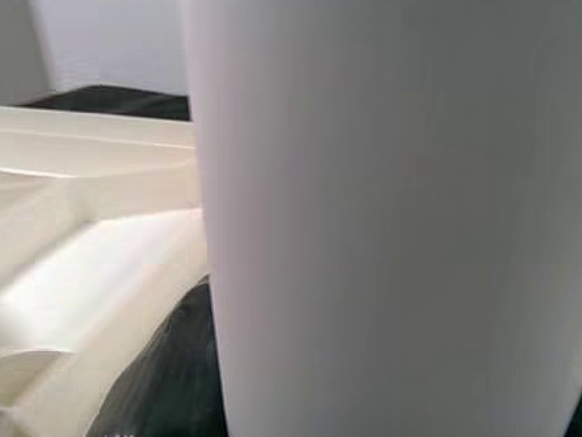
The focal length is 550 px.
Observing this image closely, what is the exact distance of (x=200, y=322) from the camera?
2.63 inches

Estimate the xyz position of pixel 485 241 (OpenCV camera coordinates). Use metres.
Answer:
(0.017, 0.002, 0.046)

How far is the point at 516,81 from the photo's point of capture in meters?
0.040

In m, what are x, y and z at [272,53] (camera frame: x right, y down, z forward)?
(-0.002, -0.014, 0.046)

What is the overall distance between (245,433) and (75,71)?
890 millimetres

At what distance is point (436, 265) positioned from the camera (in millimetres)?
47

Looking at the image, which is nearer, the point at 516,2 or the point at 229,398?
the point at 516,2

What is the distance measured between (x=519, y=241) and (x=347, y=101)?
0.063 feet

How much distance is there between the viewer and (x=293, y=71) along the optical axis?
0.046 meters

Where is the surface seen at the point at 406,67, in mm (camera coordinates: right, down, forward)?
(9, -11, 41)

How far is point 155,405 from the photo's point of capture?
58 mm

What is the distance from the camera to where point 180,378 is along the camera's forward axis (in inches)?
2.37

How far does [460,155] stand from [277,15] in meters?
0.019

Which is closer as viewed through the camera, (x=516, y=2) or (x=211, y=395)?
(x=516, y=2)

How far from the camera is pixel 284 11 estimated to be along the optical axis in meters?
0.044

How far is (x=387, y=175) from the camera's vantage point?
0.045m

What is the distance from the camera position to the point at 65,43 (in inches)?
33.41

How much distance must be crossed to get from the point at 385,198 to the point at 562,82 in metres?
0.016
